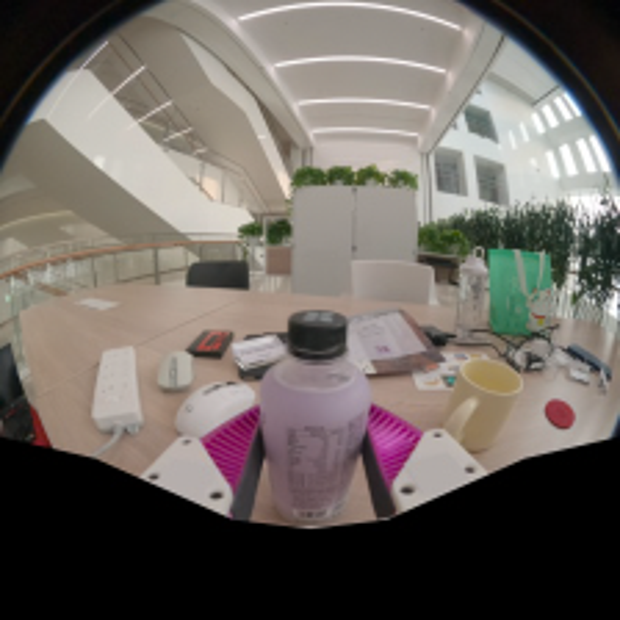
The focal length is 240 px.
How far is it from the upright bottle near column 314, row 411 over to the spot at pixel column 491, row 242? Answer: about 4.36m
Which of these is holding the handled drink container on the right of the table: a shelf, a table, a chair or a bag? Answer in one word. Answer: Table
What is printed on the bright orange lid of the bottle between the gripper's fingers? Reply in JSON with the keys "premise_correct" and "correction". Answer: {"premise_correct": false, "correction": "The lid of that bottle is black, not bright orange."}
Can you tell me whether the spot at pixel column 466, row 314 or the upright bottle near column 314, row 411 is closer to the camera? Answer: the upright bottle near column 314, row 411
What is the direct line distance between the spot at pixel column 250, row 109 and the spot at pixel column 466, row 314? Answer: about 5.96m
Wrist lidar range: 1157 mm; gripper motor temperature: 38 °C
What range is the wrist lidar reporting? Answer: 1157 mm
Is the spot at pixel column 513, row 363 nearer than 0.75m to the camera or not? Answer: yes
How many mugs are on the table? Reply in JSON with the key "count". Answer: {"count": 1}
